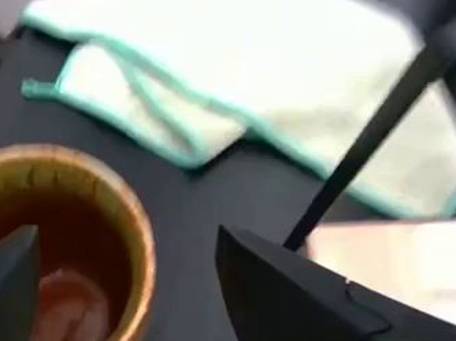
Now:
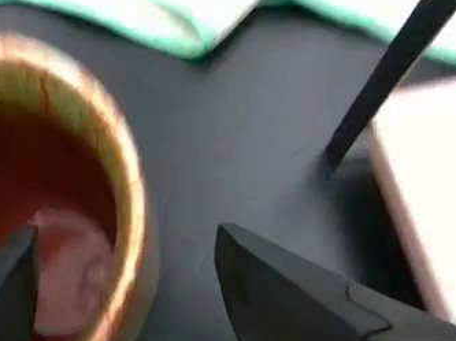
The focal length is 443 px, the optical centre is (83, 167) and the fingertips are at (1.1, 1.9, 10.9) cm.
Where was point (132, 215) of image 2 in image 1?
[146, 274]
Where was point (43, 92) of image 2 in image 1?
[93, 189]
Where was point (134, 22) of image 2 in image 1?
[148, 135]
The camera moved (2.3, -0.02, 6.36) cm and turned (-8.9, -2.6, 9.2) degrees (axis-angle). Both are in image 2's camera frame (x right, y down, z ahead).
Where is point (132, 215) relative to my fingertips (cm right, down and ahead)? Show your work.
In image 1: (146, 274)
Lens distortion: small
Without the rotation = (146, 274) rotated by (8.9, 2.6, -9.2) degrees = (176, 191)
Parallax in x = 176 - 132 = 44 px
Pixels from centre = 176 - 83 = 93 px
Depth = (focal length * move right - pixels from centre * move ahead) / parallax = (443 * 2.3 - 93 * 6.36) / 44 = (1018.9 - 591.48) / 44 = 427.42 / 44 = 9.7 cm
Right of the camera = (x - centre x) * depth / focal length = (132 - 83) * 9.7 / 443 = 1.1 cm
Down from the camera = (y - centre y) * depth / focal length = (215 - 167) * 9.7 / 443 = 1.1 cm
Offset = (right, down, depth) - fingertips = (1.1, 1.1, 9.7) - (1.1, 1.9, 10.9) = (0.0, -0.8, -1.2) cm
Between the fingers? maybe
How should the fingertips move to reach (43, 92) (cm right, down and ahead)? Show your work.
In image 1: (93, 189)
Lens distortion: small
Without the rotation = (93, 189) rotated by (8.9, 2.6, -9.2) degrees = (111, 117)
Parallax in x = 111 - 43 = 68 px
Pixels from centre = 111 - 83 = 28 px
Depth = (focal length * move right - pixels from centre * move ahead) / parallax = (443 * 2.3 - 28 * 6.36) / 68 = (1018.9 - 178.08) / 68 = 840.82 / 68 = 12.4 cm
Right of the camera = (x - centre x) * depth / focal length = (43 - 83) * 12.4 / 443 = -1.1 cm
Down from the camera = (y - centre y) * depth / focal length = (92 - 167) * 12.4 / 443 = -2.1 cm
Offset = (right, down, depth) - fingertips = (-1.1, -2.1, 12.4) - (1.1, 1.9, 10.9) = (-2.2, -4.0, 1.5) cm
Between the fingers? no
